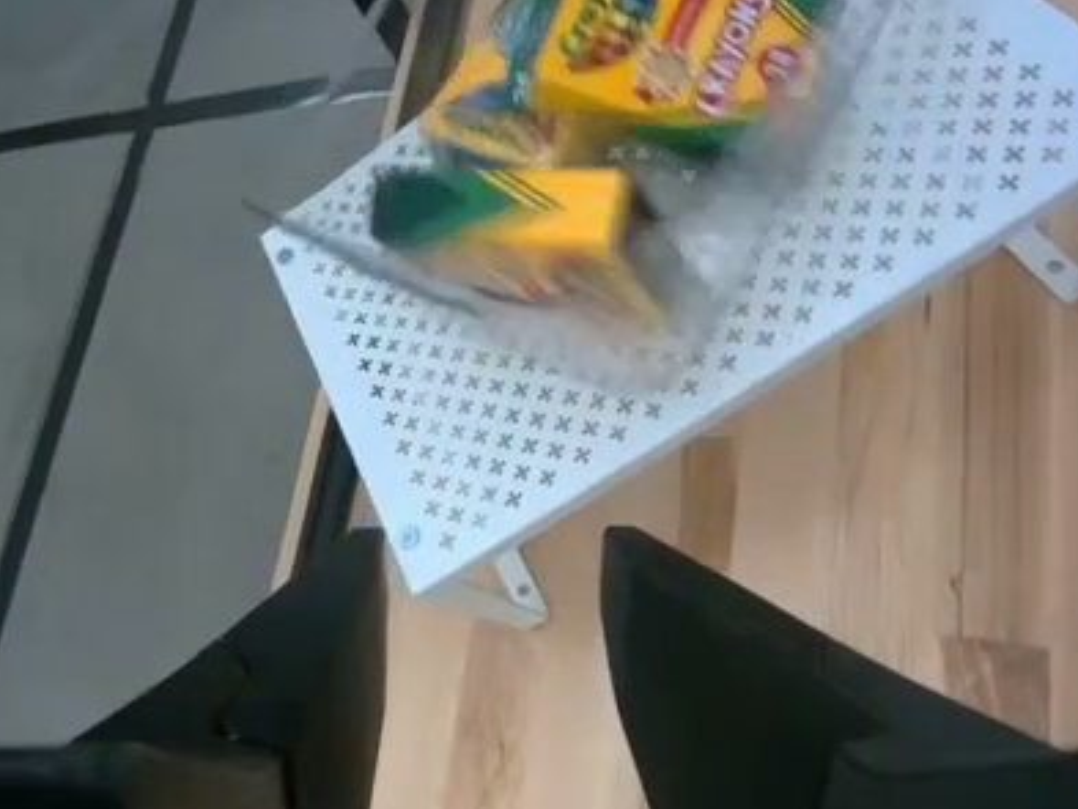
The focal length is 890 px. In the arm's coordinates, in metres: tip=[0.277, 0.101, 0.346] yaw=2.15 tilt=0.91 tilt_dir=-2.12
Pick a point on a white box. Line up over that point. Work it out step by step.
White box: pixel (747, 319)
Spot straight below the gripper: (847, 754)
Error right in the image ≈ 0.009 m, after correcting for the viewing angle (in raw pixels, the point is left of the landing spot)
Error up in the image ≈ 0.145 m
Image right, in the arm's axes = (cos(yaw), sin(yaw)) = (cos(2.15), sin(2.15)) = (-0.547, 0.837)
Image up, in the arm's axes = (-sin(yaw), cos(yaw)) = (-0.837, -0.547)
Move = error right × image right + error up × image up = 0.009 × (-0.547, 0.837) + 0.145 × (-0.837, -0.547) = (-0.126, -0.072) m
Target = tip + move = (0.277, 0.101) + (-0.126, -0.072) = (0.151, 0.029) m
Length of the move = √((-0.126)² + (-0.072)²) = 0.145 m
Already lined up (within 0.02 m)? 0.145 ≥ 0.02, so no
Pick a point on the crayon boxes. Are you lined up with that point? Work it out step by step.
Crayon boxes: pixel (624, 100)
Spot straight below the gripper: (847, 754)
Error right in the image ≈ -0.012 m
Error up in the image ≈ 0.215 m
Image right, in the arm's axes = (cos(yaw), sin(yaw)) = (cos(2.15), sin(2.15)) = (-0.547, 0.837)
Image up, in the arm's axes = (-sin(yaw), cos(yaw)) = (-0.837, -0.547)
Move = error right × image right + error up × image up = -0.012 × (-0.547, 0.837) + 0.215 × (-0.837, -0.547) = (-0.173, -0.128) m
Target = tip + move = (0.277, 0.101) + (-0.173, -0.128) = (0.104, -0.027) m
Length of the move = √((-0.173)² + (-0.128)²) = 0.215 m
Lined up (within 0.02 m)? 0.215 ≥ 0.02, so no
